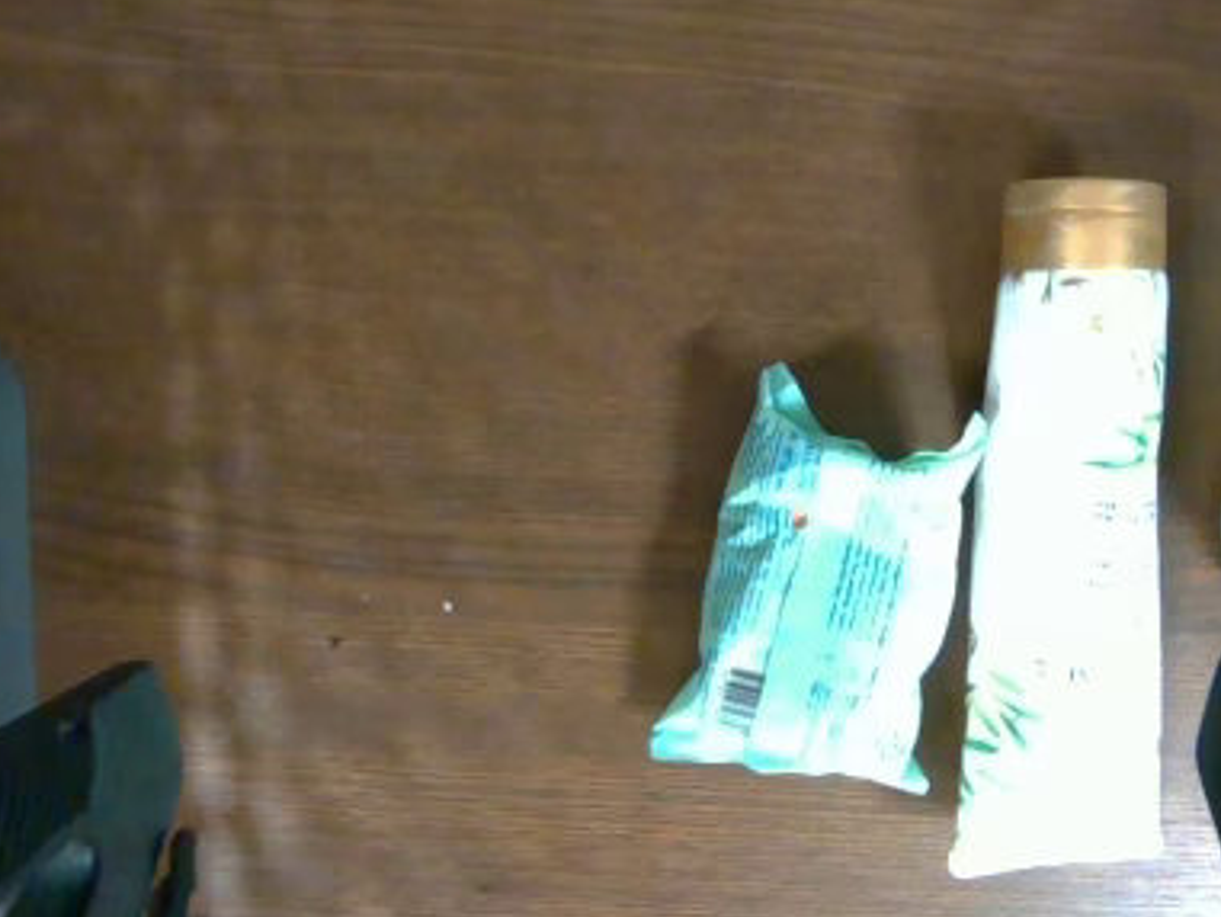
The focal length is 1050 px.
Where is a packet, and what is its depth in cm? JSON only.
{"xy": [831, 581], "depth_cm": 30.9}
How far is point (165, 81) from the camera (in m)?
0.34
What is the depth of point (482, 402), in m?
0.34
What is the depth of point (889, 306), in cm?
34.7
